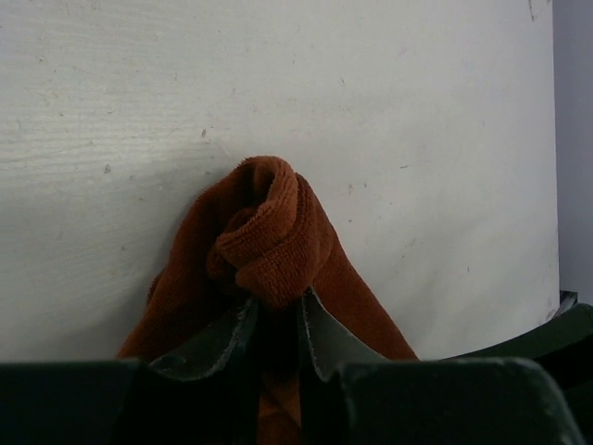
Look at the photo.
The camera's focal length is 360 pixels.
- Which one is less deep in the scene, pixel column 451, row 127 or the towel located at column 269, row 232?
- The towel located at column 269, row 232.
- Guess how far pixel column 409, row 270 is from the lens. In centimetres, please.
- Approx. 27.4 cm.
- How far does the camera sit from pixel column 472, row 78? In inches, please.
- Approx. 13.3 in.
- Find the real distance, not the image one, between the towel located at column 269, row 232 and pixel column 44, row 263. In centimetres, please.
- Approx. 7.9 cm.
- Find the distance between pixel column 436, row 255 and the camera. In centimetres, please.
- Approx. 30.2 cm.
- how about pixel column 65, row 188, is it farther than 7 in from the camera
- No.
